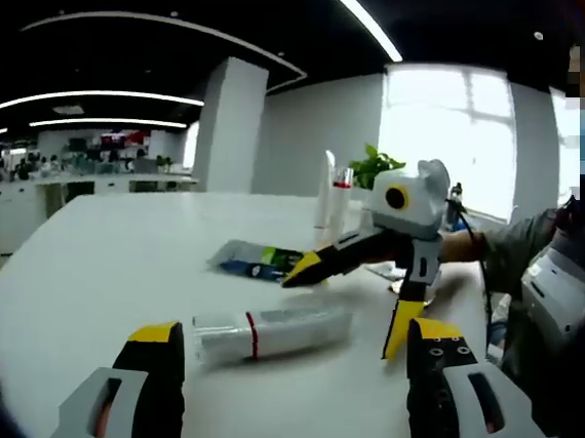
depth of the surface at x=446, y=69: 5.7 ft
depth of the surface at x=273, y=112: 12.9 ft
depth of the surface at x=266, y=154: 13.3 ft
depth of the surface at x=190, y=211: 1.9 ft
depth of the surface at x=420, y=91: 6.8 ft
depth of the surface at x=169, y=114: 14.8 ft
